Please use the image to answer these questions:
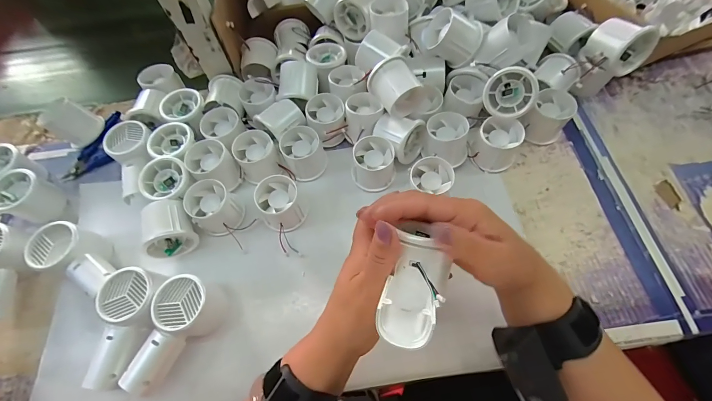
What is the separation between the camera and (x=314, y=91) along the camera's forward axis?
44.4cm

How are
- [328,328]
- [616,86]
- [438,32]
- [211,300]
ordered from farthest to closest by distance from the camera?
[616,86]
[438,32]
[211,300]
[328,328]

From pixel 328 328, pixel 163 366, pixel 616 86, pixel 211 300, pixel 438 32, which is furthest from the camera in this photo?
pixel 616 86

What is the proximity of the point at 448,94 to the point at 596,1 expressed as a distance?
0.250 metres

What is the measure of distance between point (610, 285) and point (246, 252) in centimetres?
42.0

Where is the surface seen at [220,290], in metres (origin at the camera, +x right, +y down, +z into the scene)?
(-0.159, 0.105, 0.365)

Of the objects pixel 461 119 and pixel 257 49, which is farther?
pixel 257 49

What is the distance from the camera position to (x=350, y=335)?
23.4cm

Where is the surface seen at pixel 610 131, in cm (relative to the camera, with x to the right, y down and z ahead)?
(35.1, -9.5, 43.2)

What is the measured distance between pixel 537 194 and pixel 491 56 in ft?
0.603

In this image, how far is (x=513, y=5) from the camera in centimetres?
43.4

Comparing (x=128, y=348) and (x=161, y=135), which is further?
(x=161, y=135)

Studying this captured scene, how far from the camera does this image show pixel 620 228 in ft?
1.227

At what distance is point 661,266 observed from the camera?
355 mm

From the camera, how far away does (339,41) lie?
0.473 m

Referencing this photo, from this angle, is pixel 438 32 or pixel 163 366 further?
pixel 438 32

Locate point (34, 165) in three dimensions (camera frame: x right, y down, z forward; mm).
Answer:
(-442, -48, 430)

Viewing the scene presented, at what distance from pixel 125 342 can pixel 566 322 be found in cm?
40.6

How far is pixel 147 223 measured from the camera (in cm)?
36.0

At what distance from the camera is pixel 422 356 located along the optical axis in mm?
329

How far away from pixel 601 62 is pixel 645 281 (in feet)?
0.891

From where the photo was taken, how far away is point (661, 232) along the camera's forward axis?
371mm

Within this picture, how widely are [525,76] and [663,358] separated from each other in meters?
0.581
